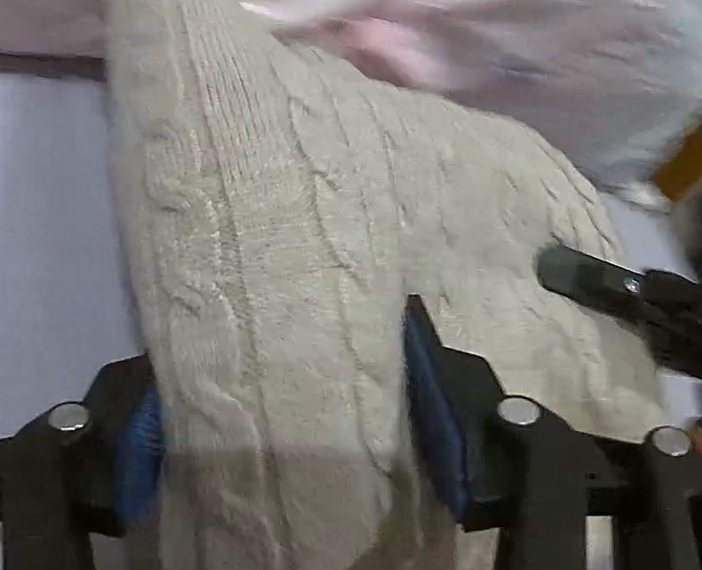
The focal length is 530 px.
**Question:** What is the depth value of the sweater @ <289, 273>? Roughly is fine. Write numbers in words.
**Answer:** Ten centimetres.

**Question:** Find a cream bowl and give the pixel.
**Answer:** No cream bowl visible.

